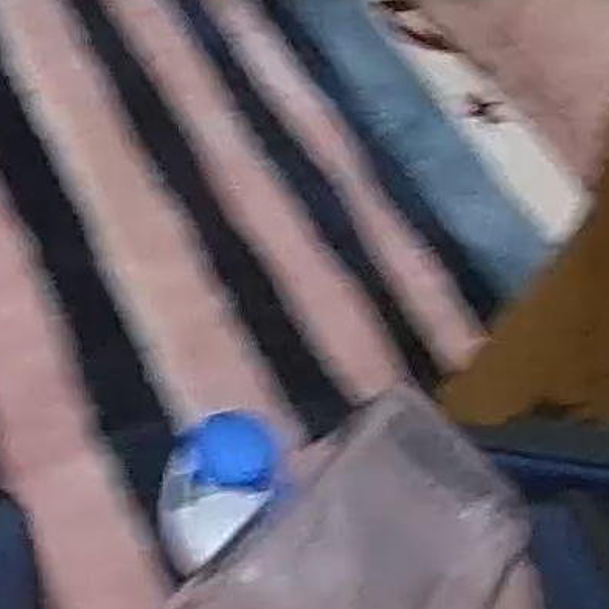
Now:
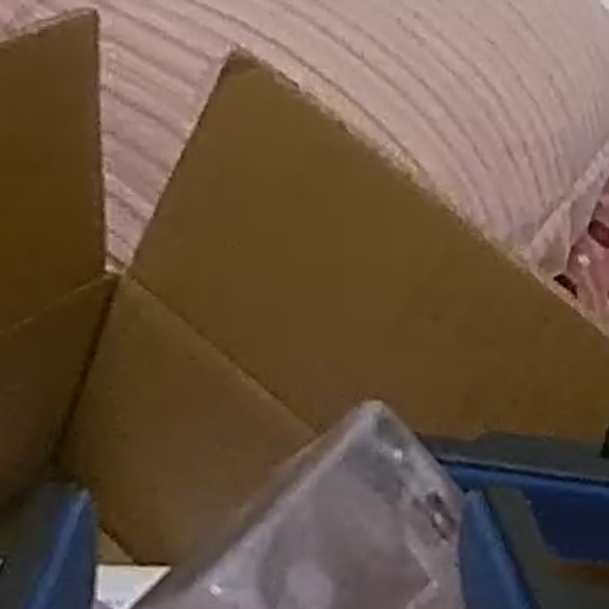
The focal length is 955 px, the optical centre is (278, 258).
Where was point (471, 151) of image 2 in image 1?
out of view
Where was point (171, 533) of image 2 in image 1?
out of view
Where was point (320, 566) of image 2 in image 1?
moved
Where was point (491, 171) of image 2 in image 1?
out of view
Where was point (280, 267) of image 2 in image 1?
out of view
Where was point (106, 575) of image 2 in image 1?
out of view
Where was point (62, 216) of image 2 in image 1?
out of view
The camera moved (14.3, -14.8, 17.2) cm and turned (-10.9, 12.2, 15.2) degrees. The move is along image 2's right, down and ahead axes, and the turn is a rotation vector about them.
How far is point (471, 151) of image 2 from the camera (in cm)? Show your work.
Same point in image 1: out of view, so can't triangulate
Estimated depth ≈ 38.0 cm
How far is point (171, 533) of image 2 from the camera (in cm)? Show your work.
Same point in image 1: out of view, so can't triangulate
Estimated depth ≈ 27.6 cm
